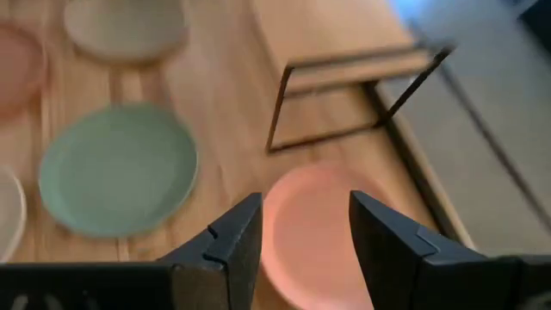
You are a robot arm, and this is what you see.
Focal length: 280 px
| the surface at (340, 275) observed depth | 35.8 cm. |
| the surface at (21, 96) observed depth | 37.9 cm. |
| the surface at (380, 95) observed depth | 48.1 cm. |
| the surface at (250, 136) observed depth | 42.2 cm. |
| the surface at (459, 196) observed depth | 141.7 cm. |
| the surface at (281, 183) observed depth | 39.8 cm. |
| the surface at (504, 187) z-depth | 147.9 cm. |
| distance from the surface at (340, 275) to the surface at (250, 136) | 22.9 cm. |
